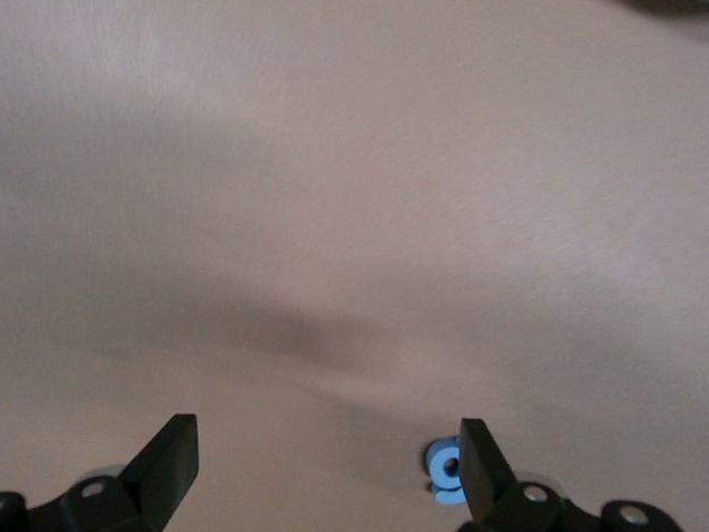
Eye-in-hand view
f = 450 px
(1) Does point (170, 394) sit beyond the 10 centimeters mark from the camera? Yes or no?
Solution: yes
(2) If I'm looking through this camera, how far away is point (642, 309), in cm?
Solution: 22 centimeters.
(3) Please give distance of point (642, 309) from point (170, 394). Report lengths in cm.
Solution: Close to 24 centimeters.
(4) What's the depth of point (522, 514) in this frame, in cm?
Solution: Around 10 centimeters.
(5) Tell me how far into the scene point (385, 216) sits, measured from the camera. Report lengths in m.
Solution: It's roughly 0.21 meters from the lens.
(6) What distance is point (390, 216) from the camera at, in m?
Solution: About 0.21 meters from the camera.
